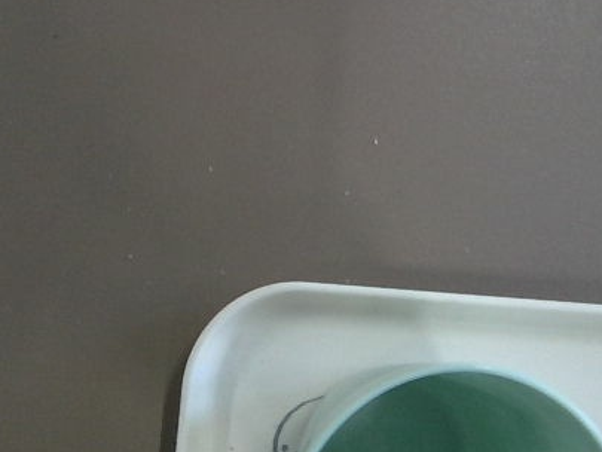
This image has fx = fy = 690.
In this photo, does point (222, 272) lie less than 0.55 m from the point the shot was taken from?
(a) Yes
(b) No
a
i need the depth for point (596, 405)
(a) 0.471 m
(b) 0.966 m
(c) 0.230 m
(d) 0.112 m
c
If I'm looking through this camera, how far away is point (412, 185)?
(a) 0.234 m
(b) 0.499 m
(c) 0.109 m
a
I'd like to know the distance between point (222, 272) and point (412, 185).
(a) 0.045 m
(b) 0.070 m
b
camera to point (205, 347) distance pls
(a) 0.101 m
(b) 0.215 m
b
